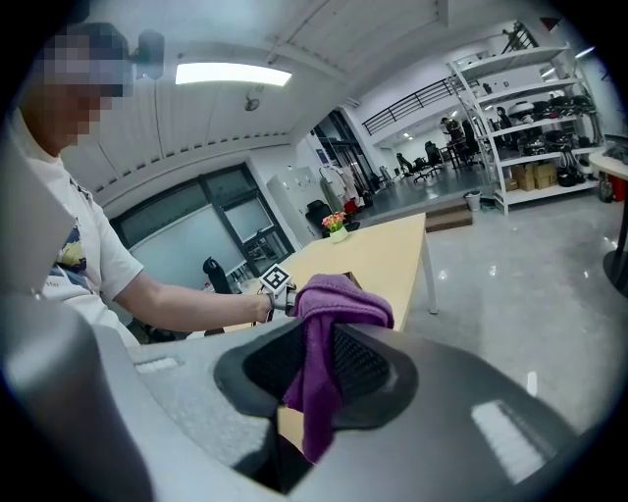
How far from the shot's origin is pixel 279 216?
278.1cm

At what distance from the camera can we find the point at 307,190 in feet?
8.697

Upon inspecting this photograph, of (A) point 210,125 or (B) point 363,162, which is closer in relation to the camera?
(A) point 210,125

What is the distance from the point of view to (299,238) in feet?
8.925

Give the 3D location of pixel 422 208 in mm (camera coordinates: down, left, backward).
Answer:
(-671, -1783, -2203)

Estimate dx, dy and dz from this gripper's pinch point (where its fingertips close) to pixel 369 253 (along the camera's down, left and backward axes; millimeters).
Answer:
(-26, -241, -549)

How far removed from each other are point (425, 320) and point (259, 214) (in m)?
2.952

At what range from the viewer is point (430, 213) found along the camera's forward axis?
1.986 metres

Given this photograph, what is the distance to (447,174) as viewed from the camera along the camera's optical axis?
3185 millimetres

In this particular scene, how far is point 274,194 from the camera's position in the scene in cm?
253.2

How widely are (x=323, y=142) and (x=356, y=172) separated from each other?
1609 millimetres

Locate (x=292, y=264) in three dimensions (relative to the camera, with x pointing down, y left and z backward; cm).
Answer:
(12.2, 18.3, -107.8)

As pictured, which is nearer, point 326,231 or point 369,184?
point 326,231

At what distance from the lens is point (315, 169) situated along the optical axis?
3.452m

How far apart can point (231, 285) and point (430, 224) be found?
3.288m

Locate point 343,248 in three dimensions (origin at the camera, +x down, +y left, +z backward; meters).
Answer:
(0.005, -0.153, -0.867)

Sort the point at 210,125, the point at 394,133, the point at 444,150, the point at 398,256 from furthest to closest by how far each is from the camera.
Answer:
the point at 394,133
the point at 444,150
the point at 210,125
the point at 398,256

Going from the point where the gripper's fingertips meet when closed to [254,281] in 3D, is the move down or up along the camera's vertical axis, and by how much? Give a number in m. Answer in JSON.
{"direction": "down", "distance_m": 0.163}

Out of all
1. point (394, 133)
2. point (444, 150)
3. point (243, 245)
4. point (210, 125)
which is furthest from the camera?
point (394, 133)

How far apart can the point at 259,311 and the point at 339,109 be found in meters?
7.615

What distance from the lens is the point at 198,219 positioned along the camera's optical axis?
205.1 centimetres

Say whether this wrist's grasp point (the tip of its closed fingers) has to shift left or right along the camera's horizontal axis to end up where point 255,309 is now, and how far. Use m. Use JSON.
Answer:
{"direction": "left", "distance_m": 0.145}

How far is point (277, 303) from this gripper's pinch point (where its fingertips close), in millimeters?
258

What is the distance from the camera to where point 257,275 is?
2.581 m

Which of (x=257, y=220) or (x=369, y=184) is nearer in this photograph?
(x=257, y=220)

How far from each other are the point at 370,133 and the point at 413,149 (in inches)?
78.78

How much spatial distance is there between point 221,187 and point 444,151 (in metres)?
6.813
